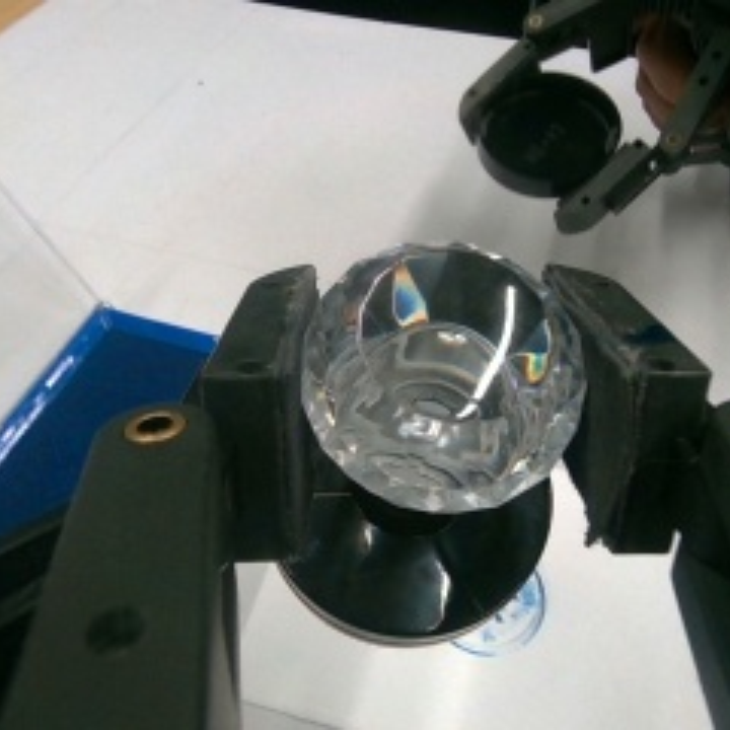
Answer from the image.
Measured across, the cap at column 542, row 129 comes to 5.6 centimeters.
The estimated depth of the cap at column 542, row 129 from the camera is 25.1 centimeters.
